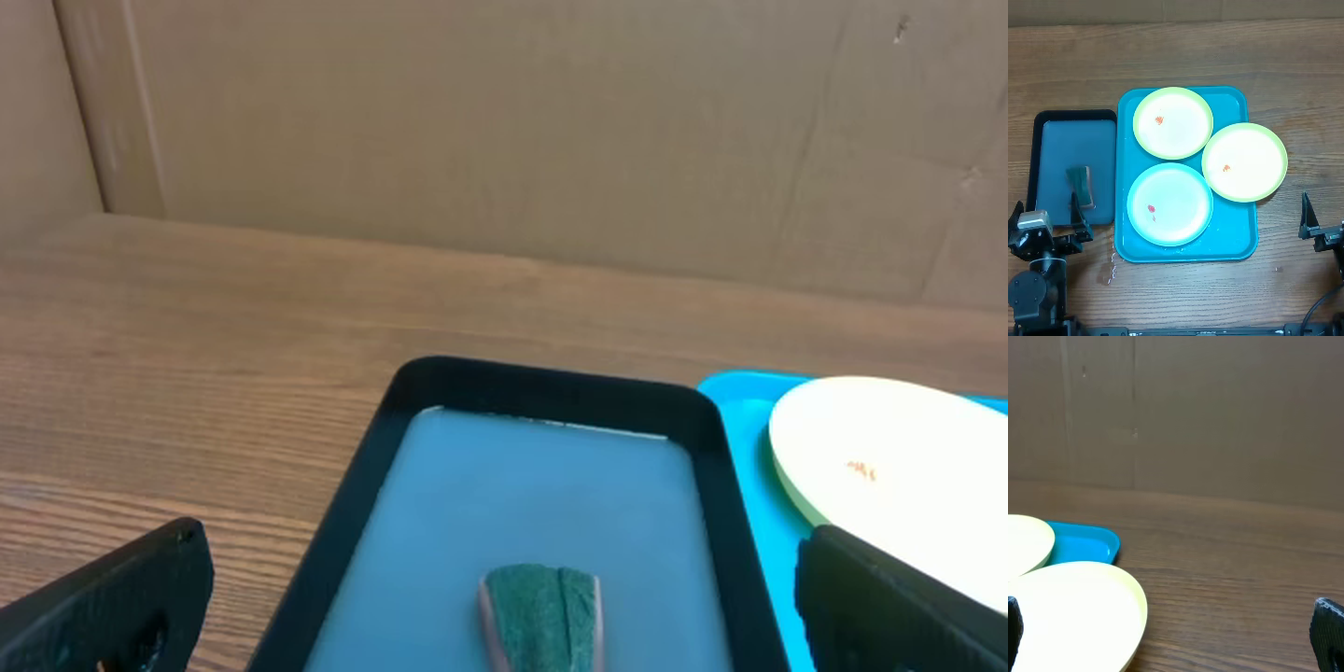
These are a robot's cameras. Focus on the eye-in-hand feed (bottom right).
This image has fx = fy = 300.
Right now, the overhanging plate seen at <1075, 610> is 265 mm from the gripper tips.
